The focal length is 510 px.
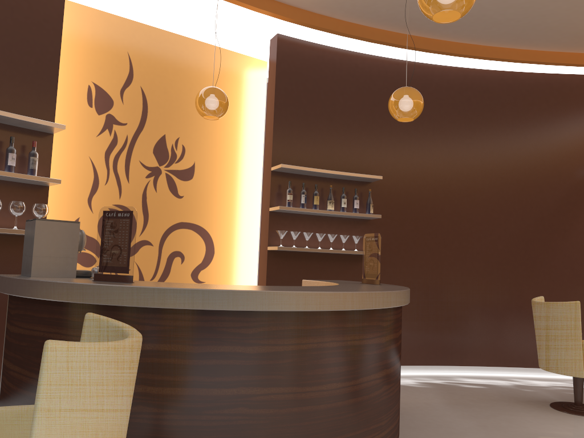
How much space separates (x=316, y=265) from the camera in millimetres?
5692

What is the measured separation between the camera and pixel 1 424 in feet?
5.97

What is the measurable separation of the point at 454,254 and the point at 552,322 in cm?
170

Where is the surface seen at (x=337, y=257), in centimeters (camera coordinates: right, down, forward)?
(52, 44, 580)

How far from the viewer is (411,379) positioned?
568 cm

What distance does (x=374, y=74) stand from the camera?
6.12 metres

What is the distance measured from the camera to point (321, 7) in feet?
17.9

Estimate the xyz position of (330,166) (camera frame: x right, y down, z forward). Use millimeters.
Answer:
(445, -609, 5842)

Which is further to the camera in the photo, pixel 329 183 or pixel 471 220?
pixel 471 220

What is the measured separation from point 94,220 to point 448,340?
425 cm

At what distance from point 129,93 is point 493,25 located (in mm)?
4100

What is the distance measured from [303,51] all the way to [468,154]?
2407 millimetres

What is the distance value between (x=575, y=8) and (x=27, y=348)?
581 cm

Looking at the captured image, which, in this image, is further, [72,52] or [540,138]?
[540,138]

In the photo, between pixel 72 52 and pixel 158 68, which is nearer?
pixel 72 52

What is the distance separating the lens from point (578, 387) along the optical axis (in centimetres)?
469

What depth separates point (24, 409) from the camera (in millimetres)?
1855

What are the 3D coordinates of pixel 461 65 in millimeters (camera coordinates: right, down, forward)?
(2180, -1982, 6521)

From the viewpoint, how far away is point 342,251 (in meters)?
5.54

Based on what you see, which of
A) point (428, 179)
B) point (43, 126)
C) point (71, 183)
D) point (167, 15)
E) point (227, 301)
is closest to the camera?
point (227, 301)

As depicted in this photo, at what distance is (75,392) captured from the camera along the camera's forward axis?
52.6 inches

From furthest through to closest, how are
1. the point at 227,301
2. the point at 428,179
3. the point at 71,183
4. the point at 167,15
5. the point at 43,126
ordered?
the point at 428,179, the point at 167,15, the point at 71,183, the point at 43,126, the point at 227,301

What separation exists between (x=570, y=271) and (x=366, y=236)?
349 centimetres
